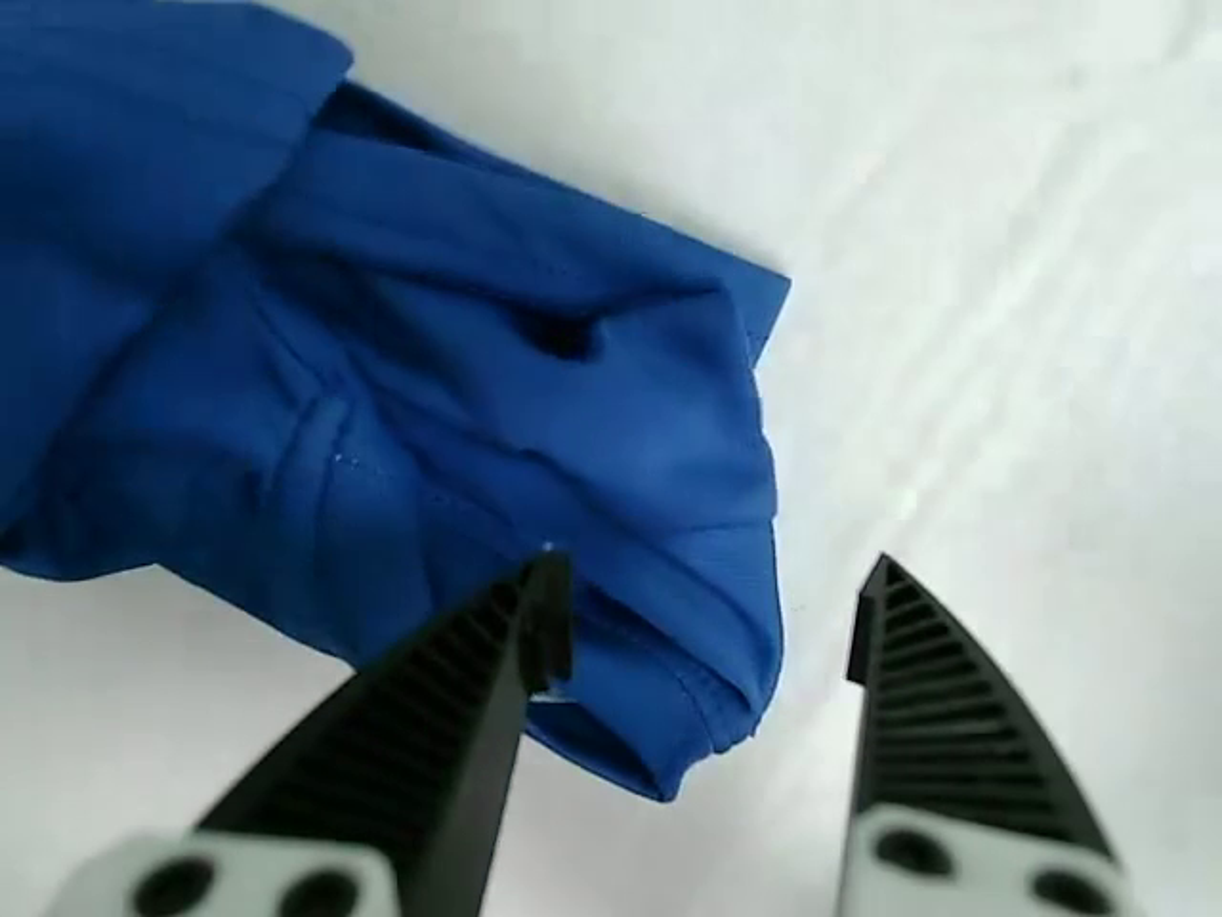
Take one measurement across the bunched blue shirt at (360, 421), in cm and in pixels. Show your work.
Physical size ≈ 10.0 cm
Edges: (285, 633), (460, 140)
Size in the image = √((460 - 285)² + (633 - 140)²) = 523 px
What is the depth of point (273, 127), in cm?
12.5
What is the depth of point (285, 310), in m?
0.14
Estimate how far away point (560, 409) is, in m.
0.14
